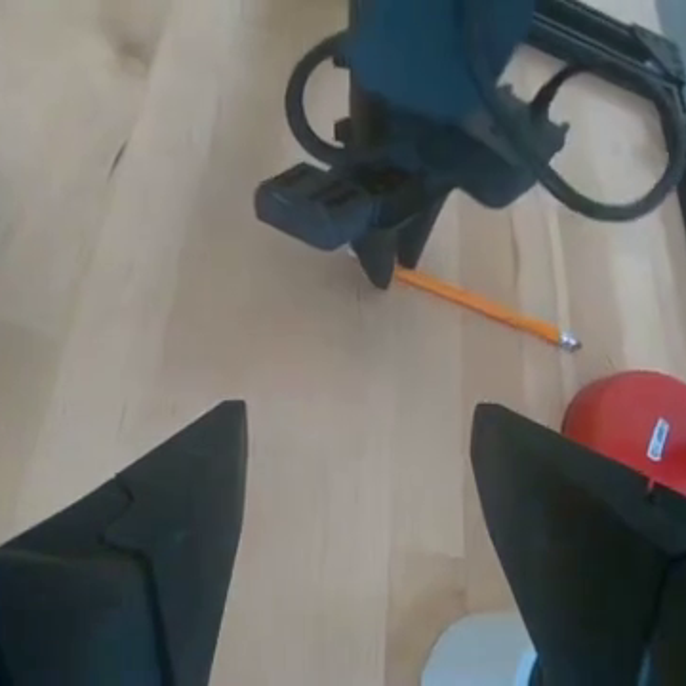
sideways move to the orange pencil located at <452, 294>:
0.093 m right
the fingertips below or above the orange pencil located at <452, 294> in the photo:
below
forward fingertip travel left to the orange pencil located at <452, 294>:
0.311 m
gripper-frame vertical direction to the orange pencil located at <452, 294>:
down
